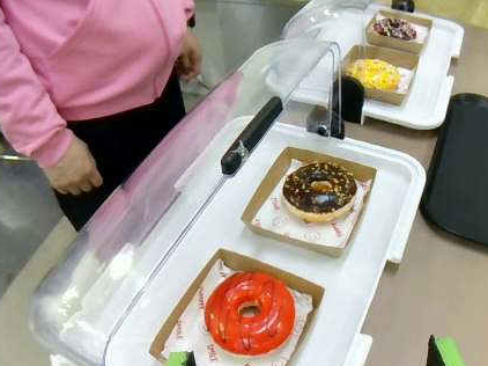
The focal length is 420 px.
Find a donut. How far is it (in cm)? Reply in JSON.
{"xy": [245, 331], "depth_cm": 40.0}
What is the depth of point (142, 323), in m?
0.446
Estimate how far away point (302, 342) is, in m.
0.406
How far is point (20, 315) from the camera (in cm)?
151.6
